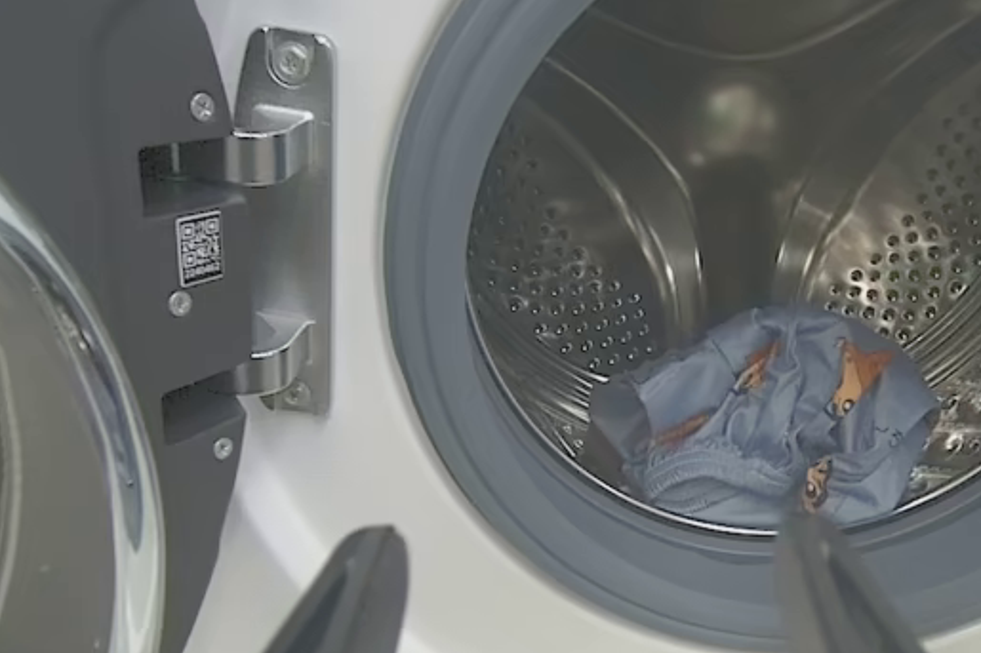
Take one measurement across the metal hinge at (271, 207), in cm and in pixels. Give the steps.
Real size ≈ 12.2 cm
Edge pixels: (269, 406), (274, 29)
Apparent size = √((274 - 269)² + (406 - 29)²) = 377 px
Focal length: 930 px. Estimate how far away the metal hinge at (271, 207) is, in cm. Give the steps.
Depth = focal length · real size / apparent size = 930 · 12.2 / 377 = 30.1 cm
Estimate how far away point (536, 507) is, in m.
0.371
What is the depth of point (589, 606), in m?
0.395
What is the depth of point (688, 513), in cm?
46.9
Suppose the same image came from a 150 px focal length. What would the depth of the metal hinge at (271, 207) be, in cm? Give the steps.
Depth = focal length · real size / apparent size = 150 · 12.2 / 377 = 4.9 cm
